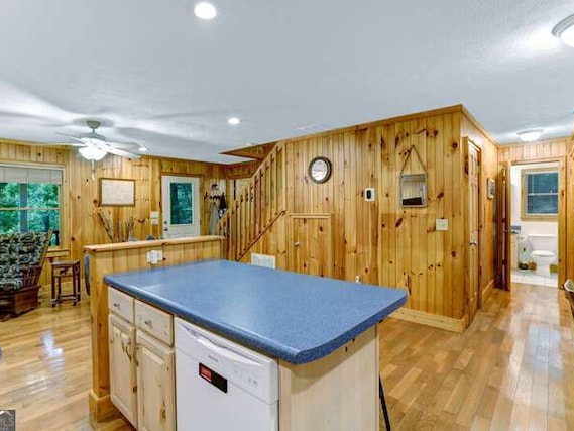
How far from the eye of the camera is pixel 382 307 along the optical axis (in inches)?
58.7

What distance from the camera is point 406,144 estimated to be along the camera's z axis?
3.93 meters

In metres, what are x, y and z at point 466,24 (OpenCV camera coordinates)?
(1.04, -1.11, 1.94)

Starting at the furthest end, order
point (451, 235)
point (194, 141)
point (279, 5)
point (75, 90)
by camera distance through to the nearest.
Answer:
point (194, 141), point (451, 235), point (75, 90), point (279, 5)

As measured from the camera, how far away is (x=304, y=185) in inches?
193

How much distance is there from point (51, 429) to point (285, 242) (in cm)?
351

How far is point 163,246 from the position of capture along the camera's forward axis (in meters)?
2.39

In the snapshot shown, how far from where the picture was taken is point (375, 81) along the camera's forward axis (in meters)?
2.77

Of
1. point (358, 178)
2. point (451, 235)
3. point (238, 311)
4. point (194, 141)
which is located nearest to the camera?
point (238, 311)

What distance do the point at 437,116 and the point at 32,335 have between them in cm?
506

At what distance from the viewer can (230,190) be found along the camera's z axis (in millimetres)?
8043

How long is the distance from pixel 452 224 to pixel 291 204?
226 cm

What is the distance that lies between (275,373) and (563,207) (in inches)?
229

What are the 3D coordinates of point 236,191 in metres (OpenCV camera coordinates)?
(-1.26, -0.60, 7.99)

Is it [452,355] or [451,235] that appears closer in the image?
[452,355]

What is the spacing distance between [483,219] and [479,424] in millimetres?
3033

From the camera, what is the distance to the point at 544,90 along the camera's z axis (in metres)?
3.06

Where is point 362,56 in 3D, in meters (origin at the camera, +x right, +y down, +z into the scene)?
(0.53, -1.12, 2.31)

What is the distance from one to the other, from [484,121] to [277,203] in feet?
9.77

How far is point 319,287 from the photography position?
6.15ft

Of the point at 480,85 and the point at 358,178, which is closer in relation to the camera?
the point at 480,85

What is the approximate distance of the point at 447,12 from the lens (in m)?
1.82

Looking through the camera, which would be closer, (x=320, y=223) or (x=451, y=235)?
(x=451, y=235)
